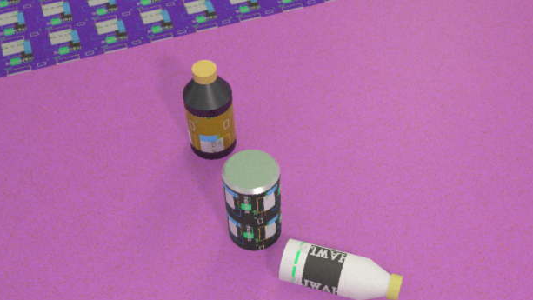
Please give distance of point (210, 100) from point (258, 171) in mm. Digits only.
145
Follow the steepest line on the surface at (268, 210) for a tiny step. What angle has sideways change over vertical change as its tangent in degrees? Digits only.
0
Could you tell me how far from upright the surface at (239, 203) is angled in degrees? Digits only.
0
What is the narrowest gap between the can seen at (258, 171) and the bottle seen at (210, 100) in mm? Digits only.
97
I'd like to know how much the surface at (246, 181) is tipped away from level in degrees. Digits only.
0
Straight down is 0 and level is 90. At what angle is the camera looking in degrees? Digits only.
41
